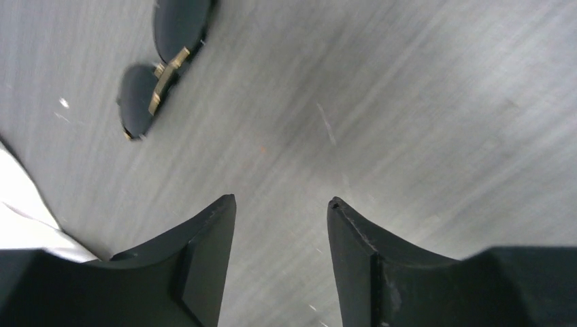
you're the gripper. is the pale cloth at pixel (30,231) less than 600 millimetres from your fingertips? True or false?

True.

